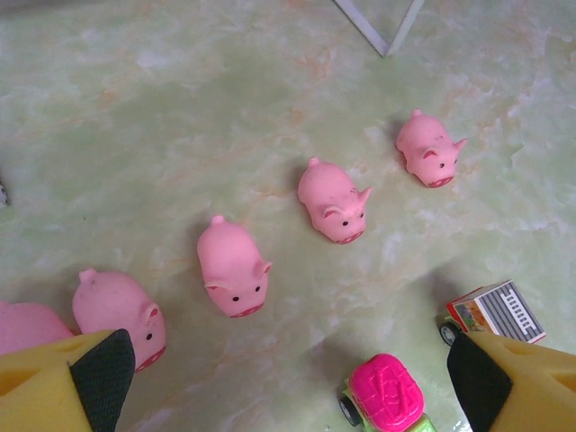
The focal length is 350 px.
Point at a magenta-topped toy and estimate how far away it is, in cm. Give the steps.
Position in the image: (385, 389)
Endpoints: (343, 392), (421, 392)
Apparent size = 421 - 343 = 78 px
True size ~ 3.5 cm
Distance = focal length * true size / apparent size = 350 * 3.5 / 78 = 15.7 cm
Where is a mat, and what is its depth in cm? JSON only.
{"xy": [180, 108], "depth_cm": 22.9}
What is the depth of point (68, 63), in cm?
23.0
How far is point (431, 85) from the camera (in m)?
0.276
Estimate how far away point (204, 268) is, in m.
0.170
